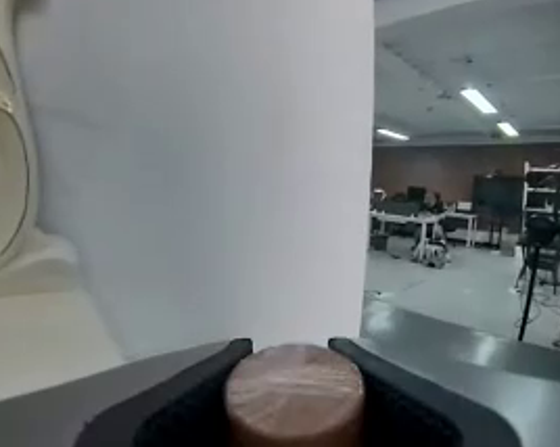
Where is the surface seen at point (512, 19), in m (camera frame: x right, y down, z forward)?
(2.039, -1.732, 2.002)

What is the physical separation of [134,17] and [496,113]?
490.1cm

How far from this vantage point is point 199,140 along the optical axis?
1.019 ft

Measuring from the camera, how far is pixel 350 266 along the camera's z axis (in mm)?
512

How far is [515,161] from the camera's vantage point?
4307 mm

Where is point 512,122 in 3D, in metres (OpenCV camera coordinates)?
(3.762, -1.559, 4.178)

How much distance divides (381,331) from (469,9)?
2.573 meters

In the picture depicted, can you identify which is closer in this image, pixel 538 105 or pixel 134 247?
pixel 134 247

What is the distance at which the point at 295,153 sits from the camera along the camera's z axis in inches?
15.81

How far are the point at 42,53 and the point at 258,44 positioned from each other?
9.18 inches

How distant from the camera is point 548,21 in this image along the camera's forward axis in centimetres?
185.7

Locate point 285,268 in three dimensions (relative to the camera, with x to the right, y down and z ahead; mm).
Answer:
(7, 59, 410)

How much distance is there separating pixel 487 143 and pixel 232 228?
542.8cm

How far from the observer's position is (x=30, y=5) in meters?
0.183

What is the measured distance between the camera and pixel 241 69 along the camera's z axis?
0.331m

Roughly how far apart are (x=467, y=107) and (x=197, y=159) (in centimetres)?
465.8

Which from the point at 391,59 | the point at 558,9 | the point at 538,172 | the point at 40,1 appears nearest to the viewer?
the point at 40,1

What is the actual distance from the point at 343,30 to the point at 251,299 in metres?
0.430

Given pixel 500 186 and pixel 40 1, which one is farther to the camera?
pixel 500 186

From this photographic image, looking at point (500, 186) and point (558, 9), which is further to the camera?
point (500, 186)

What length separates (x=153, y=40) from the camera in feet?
0.857

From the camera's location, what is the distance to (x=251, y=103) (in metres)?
0.347

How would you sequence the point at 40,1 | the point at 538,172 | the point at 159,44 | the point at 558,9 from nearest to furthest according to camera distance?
the point at 40,1 < the point at 159,44 < the point at 558,9 < the point at 538,172
